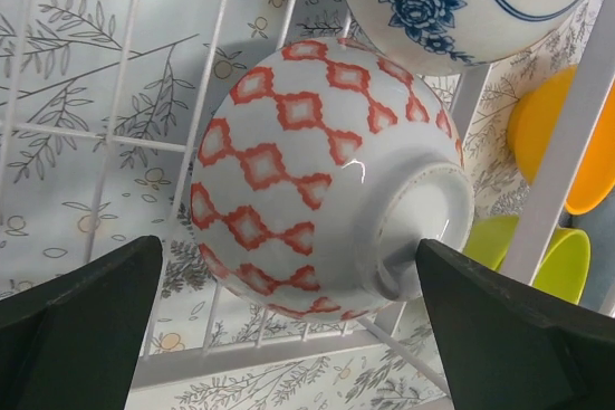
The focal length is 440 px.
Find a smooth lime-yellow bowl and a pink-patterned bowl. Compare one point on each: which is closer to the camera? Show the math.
Smooth lime-yellow bowl: at (561, 276), depth ≈ 32.6 cm
Pink-patterned bowl: at (328, 170), depth ≈ 12.5 cm
Comparison: 12.5 < 32.6
Closer to the camera: pink-patterned bowl
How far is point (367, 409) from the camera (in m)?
0.355
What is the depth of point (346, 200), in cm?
12.6
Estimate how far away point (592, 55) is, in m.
0.171
